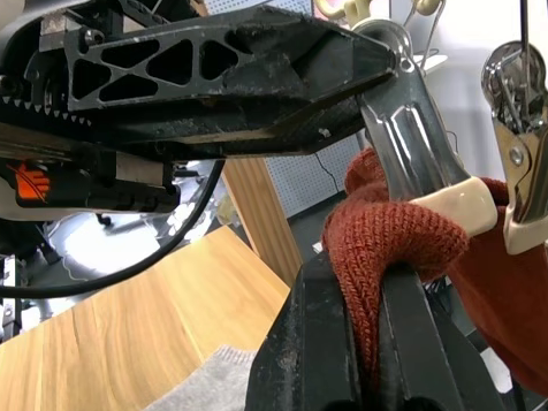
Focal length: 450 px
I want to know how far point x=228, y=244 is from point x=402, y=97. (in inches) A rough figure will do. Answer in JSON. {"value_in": 18}
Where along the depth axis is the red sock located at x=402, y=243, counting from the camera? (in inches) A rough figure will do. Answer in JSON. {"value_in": 3}
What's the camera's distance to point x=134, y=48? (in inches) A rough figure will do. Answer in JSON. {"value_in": 4}
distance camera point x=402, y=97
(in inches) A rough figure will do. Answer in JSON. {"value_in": 4}
